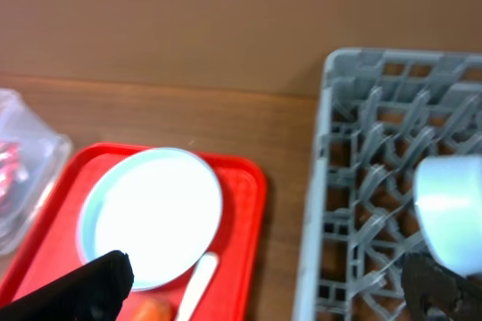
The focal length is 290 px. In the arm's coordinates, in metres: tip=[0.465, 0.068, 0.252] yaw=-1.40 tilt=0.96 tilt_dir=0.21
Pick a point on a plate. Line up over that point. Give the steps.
Plate: at (152, 209)
Where the gripper would land: (279, 309)
Gap right in the picture ≈ -0.167 m
Gap up in the picture ≈ 0.117 m
Picture right, in the arm's axes = (cos(yaw), sin(yaw)) = (cos(-1.40), sin(-1.40)) = (0.170, -0.985)
Picture up, in the arm's axes = (-sin(yaw), cos(yaw)) = (0.985, 0.170)
Move = gap right × picture right + gap up × picture up = -0.167 × (0.170, -0.985) + 0.117 × (0.985, 0.170) = (0.087, 0.184) m
Target = tip + move = (0.465, 0.068) + (0.087, 0.184) = (0.552, 0.252) m
Distance to move = √(0.087² + 0.184²) = 0.204 m
Lined up before moving (within 0.02 m)? 0.204 ≥ 0.02, so no
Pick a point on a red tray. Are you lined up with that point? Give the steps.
Red tray: at (46, 259)
Where the gripper would land: (279, 309)
Gap right in the picture ≈ -0.299 m
Gap up in the picture ≈ 0.056 m
Picture right, in the arm's axes = (cos(yaw), sin(yaw)) = (cos(-1.40), sin(-1.40)) = (0.170, -0.985)
Picture up, in the arm's axes = (-sin(yaw), cos(yaw)) = (0.985, 0.170)
Move = gap right × picture right + gap up × picture up = -0.299 × (0.170, -0.985) + 0.056 × (0.985, 0.170) = (0.004, 0.304) m
Target = tip + move = (0.465, 0.068) + (0.004, 0.304) = (0.469, 0.372) m
Distance to move = √(0.004² + 0.304²) = 0.304 m
Lined up (within 0.02 m)? 0.304 ≥ 0.02, so no
